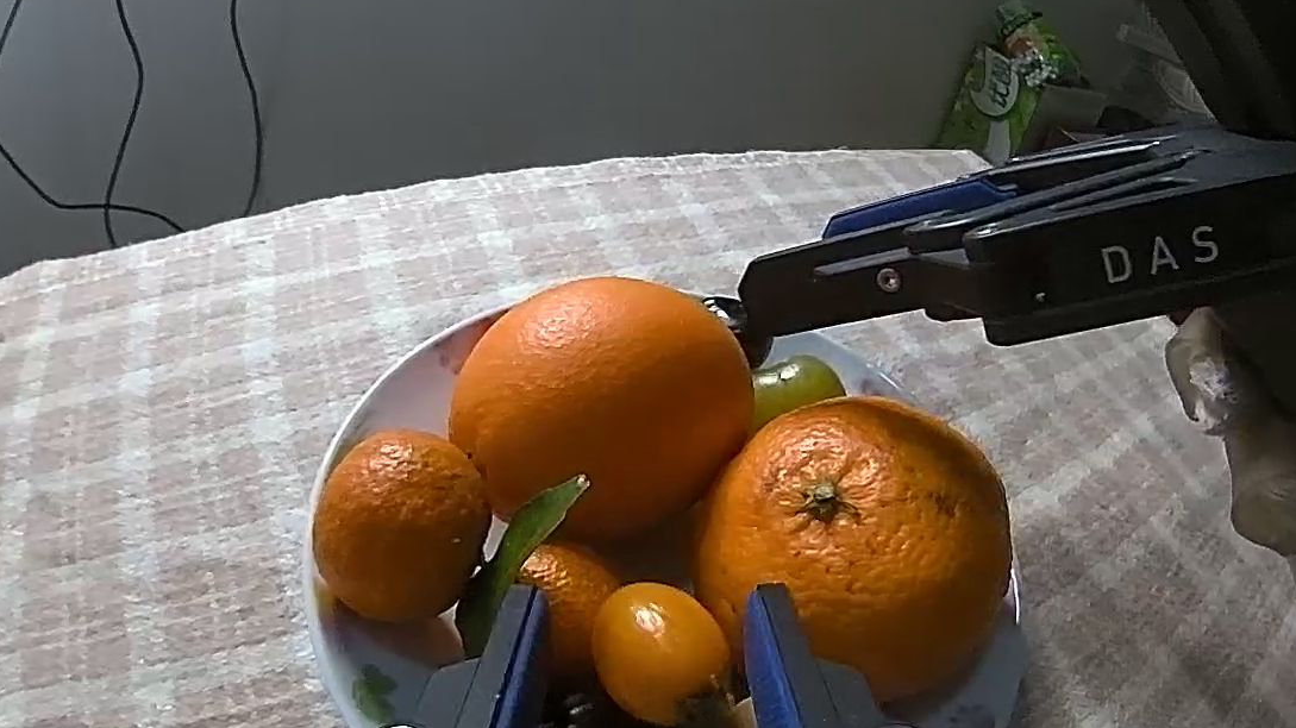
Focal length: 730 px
If the items were numbered upward starting from the bottom of the picture, which of the small orange tomato near (658, 644) or the green leaf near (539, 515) gets the smaller number? -> the small orange tomato
With y measured downward from the top of the image, whose center has the lower y number, the small orange tomato near (658, 644) or the green leaf? -> the green leaf
